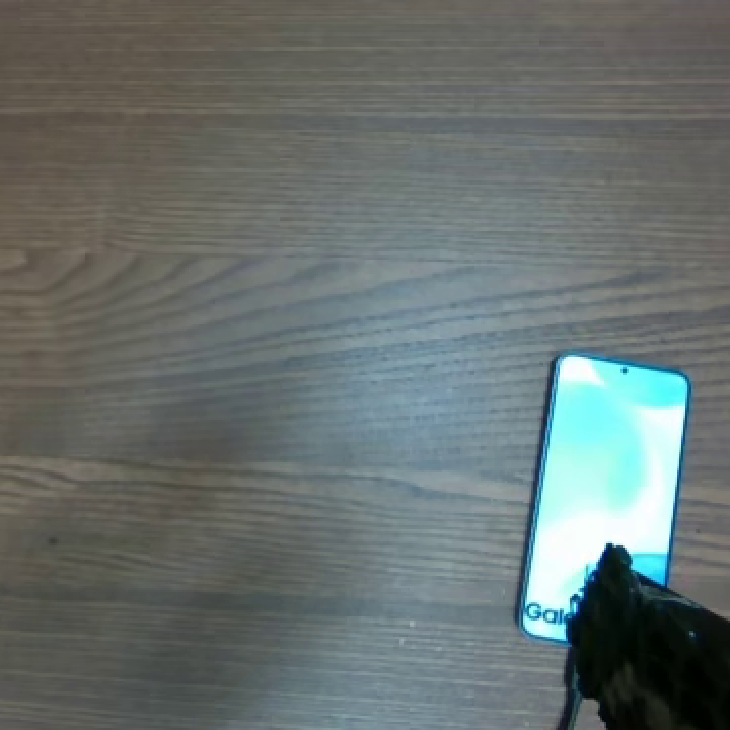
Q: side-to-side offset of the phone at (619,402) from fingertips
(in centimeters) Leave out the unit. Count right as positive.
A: +18.8
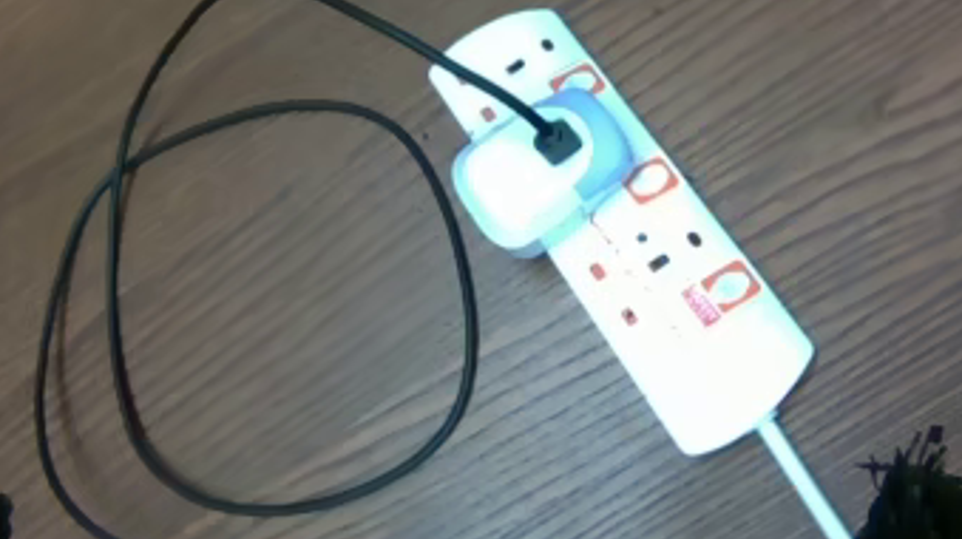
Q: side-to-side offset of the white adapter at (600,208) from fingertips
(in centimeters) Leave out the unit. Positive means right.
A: +7.1
